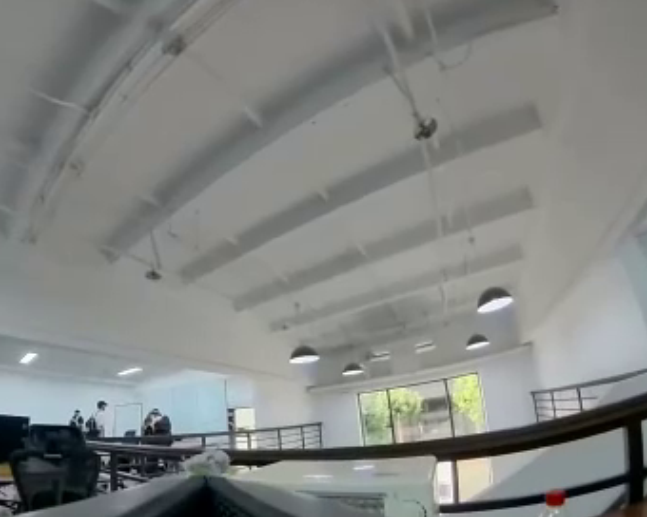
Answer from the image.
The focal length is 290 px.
**Question:** The surface at (305, 432) vs the spot at pixel (354, 481): is the first one farther from the camera? Yes or no?
**Answer:** yes

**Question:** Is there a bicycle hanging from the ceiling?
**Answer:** No, there is no bicycle hanging from the ceiling.

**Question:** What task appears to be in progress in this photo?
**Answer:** No manipulation task is evident, as the camera mainly shows the ceiling and upper area of a large indoor space.

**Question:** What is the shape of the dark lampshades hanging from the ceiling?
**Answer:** Dome-shaped

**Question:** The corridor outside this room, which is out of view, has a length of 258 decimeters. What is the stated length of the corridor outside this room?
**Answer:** The stated length of the corridor is 258 decimeters.

